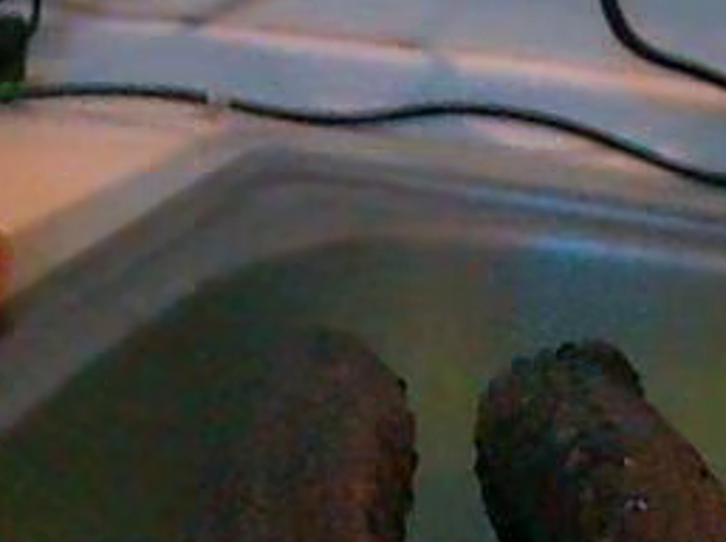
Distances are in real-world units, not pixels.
Prompt: Measure pixel (224, 317) to pixel (679, 159), straight line.
Response: 21.1 cm.

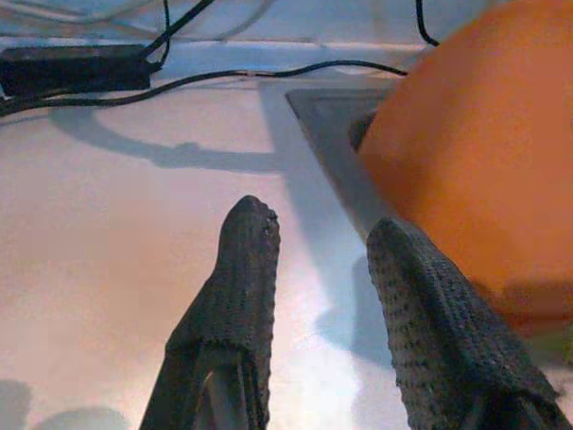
Prompt: Measure pixel (43, 369) to pixel (512, 387), straight line.
Response: 16.6 cm.

